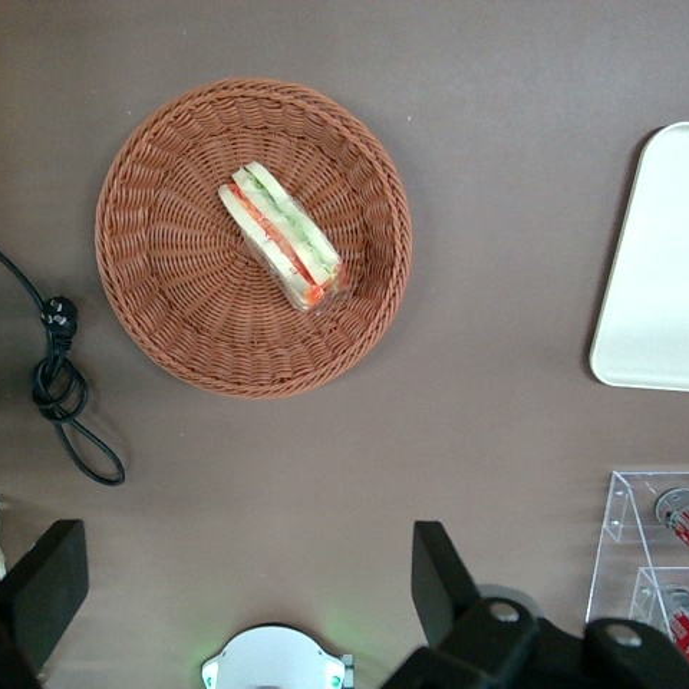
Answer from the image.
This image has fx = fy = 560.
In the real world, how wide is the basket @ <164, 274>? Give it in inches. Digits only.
11.4
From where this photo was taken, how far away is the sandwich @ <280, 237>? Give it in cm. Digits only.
47.1
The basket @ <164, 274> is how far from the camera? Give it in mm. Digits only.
565
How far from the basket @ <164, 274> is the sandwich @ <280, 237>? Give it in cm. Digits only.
15.4
